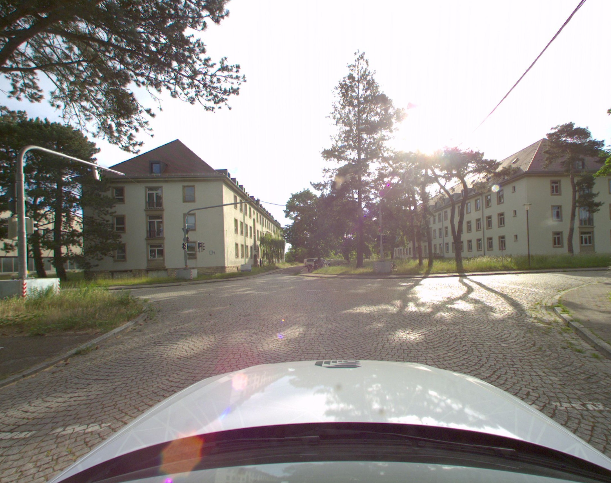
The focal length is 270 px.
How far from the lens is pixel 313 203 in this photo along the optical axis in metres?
48.4

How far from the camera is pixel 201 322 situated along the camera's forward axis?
7.36m

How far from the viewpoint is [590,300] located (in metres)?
7.28

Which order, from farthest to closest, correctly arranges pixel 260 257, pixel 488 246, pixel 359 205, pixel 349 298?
pixel 260 257
pixel 488 246
pixel 359 205
pixel 349 298

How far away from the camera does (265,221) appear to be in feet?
214

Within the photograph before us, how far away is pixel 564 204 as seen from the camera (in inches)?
1327

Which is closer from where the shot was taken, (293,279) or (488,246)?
(293,279)

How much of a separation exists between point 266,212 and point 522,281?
208 ft

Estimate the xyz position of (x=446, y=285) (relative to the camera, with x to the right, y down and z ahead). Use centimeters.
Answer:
(719, 222, 1312)

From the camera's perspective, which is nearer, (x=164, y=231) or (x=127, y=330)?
(x=127, y=330)

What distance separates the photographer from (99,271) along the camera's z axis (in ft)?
117

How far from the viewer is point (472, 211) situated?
47.1 m

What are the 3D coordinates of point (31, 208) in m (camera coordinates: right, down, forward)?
(-24.19, -2.82, 27.39)

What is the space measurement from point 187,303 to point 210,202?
26589 millimetres

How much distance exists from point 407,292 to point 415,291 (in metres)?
0.40

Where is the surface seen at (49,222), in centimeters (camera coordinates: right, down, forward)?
(-2348, -166, 2816)

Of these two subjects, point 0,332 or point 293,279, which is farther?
point 293,279

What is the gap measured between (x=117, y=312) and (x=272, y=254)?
4589cm

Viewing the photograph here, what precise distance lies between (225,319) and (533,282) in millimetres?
14684

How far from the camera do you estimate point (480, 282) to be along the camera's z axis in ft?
44.9

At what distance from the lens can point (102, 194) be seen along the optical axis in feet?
119

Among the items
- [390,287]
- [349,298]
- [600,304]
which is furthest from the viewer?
[390,287]

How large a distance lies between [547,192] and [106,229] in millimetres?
56773
